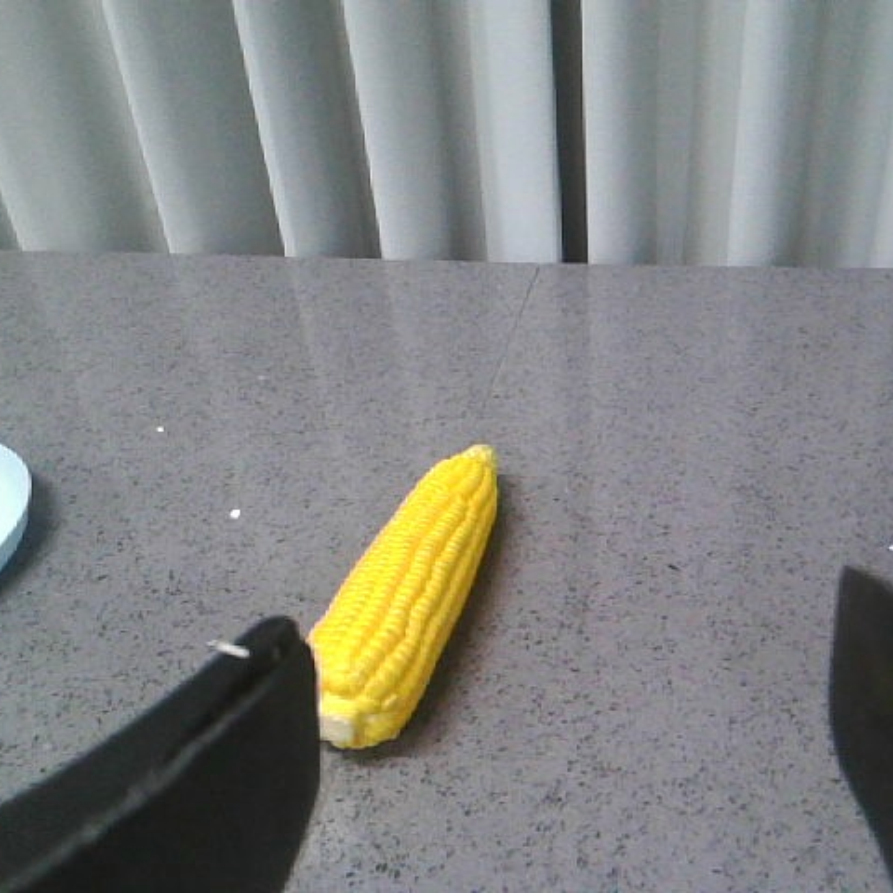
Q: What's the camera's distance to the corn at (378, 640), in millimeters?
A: 343 mm
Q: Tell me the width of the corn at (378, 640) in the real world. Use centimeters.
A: 4.7 cm
